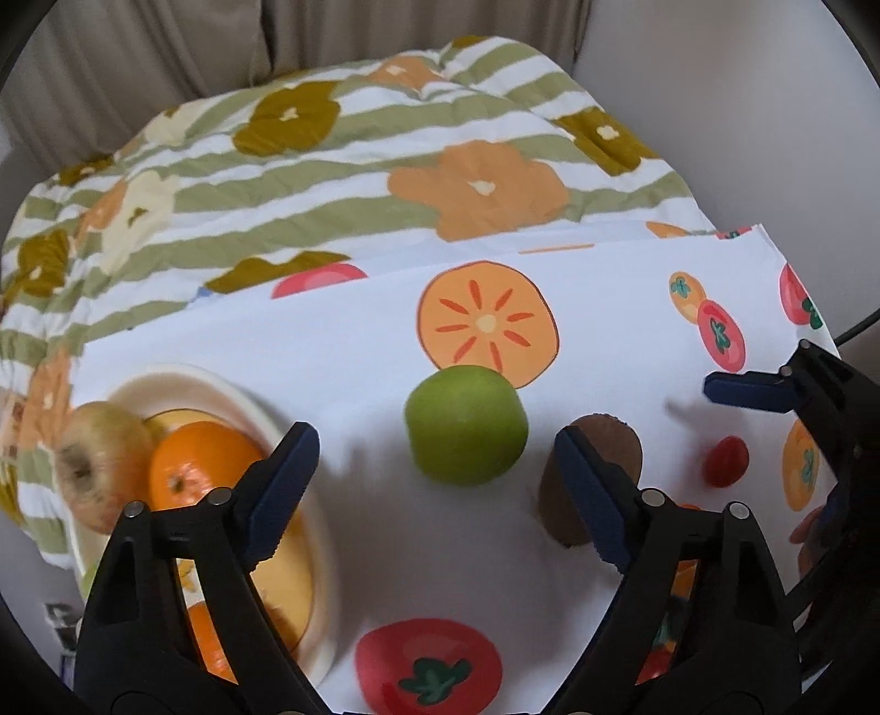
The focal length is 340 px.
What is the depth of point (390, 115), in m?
0.53
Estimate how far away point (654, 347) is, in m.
0.19
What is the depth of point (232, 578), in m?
0.04
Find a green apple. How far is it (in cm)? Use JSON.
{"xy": [465, 432], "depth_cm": 12.4}
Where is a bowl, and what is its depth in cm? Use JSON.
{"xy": [211, 396], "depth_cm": 14.2}
